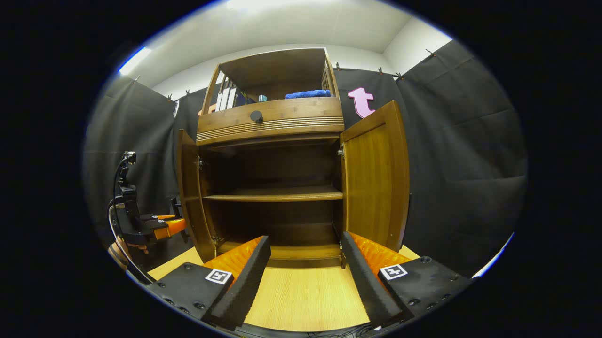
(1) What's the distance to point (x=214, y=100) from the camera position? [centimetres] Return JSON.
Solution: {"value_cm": 99.1}
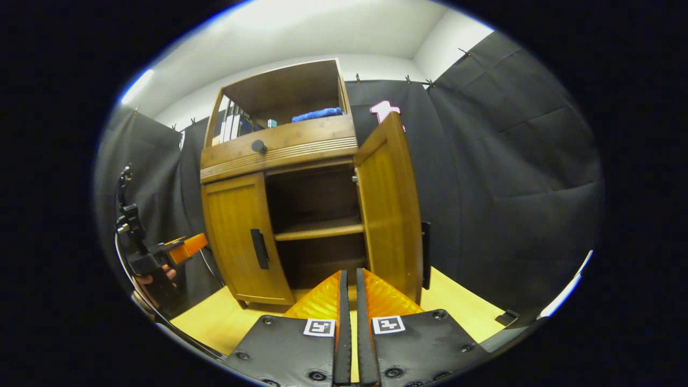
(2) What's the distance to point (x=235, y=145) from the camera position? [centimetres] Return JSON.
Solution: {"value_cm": 48.7}
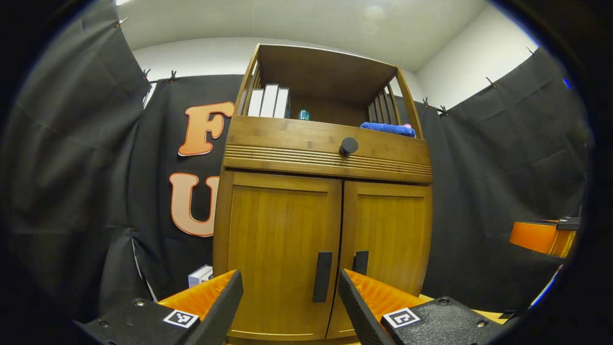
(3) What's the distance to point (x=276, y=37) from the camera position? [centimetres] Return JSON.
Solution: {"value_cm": 171.9}
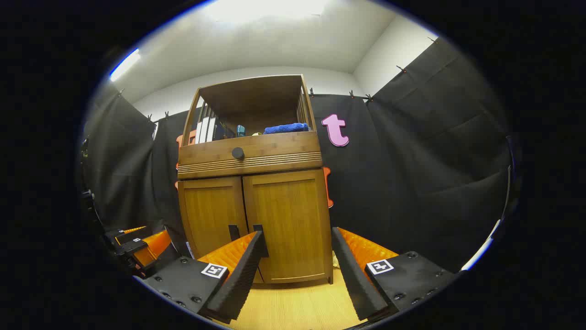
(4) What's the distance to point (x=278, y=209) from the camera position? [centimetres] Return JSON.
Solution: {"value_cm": 50.1}
